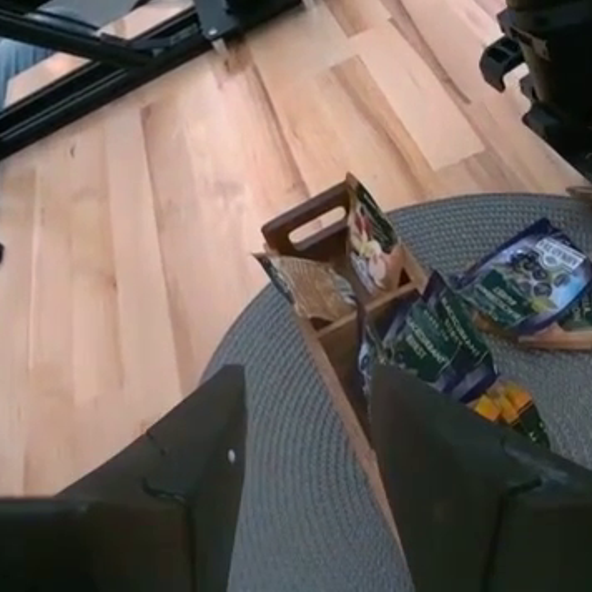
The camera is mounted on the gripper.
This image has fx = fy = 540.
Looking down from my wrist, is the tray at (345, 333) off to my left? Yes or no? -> no
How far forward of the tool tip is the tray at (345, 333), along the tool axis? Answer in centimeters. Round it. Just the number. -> 19
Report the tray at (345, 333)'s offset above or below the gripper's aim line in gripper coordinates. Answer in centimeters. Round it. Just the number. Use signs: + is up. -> -7
